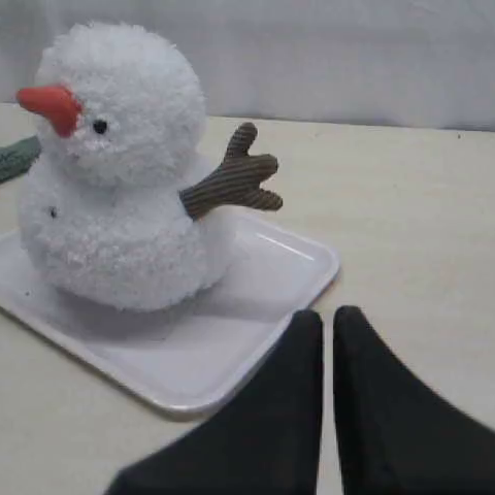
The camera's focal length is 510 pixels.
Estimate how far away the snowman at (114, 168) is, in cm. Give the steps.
True span ≈ 17.1 cm
Endpoints: (35, 87), (220, 275)
Apparent span = √((220 - 35)² + (275 - 87)²) = 264 px
Depth = focal length × true span / apparent span = 510 × 17.1 / 264 = 33.0 cm
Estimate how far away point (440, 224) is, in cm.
49.8
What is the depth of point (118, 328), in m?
0.365
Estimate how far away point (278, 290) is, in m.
0.405
